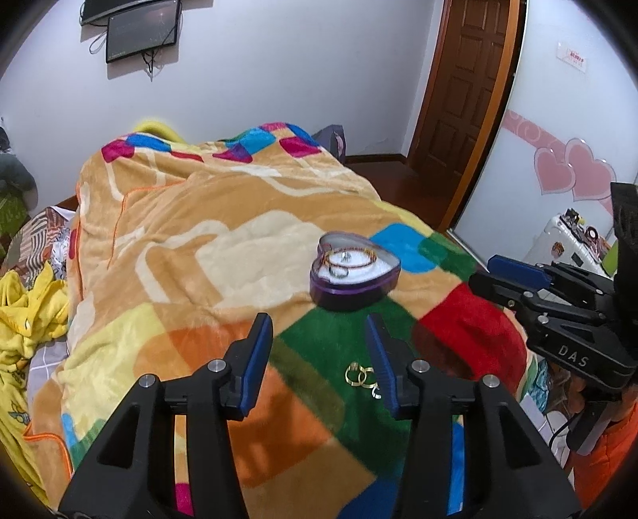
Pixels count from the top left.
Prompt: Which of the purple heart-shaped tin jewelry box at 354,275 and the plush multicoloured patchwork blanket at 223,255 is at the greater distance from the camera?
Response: the plush multicoloured patchwork blanket

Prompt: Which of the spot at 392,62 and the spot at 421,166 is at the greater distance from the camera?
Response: the spot at 421,166

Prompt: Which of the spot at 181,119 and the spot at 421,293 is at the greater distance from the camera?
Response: the spot at 181,119

